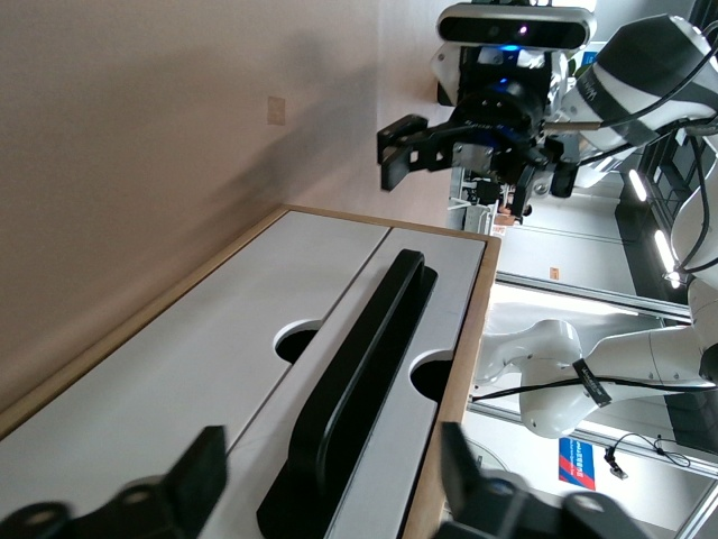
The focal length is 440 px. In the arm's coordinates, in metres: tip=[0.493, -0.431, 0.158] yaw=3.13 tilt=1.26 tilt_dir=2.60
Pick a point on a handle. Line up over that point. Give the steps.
Handle: at (359, 371)
Where the gripper would land: (317, 433)
Offset right in the picture: about 0.037 m
Offset up in the picture: about -0.003 m
Picture right, in the arm's axes = (cos(yaw), sin(yaw)) = (cos(3.13), sin(3.13)) = (-1.000, 0.012)
Picture up, in the arm's axes = (-sin(yaw), cos(yaw)) = (-0.012, -1.000)
Move = offset right * picture right + offset up * picture up = 0.037 * (-1.000, 0.012) + (-0.003) * (-0.012, -1.000) = (-0.037, 0.003) m
New position = tip + move = (0.493, -0.431) + (-0.037, 0.003) = (0.456, -0.428) m
Length of the move = sqrt((-0.037)^2 + 0.003^2) = 0.037 m
Lined up before moving (within 0.02 m)? 0.037 >= 0.02, so no
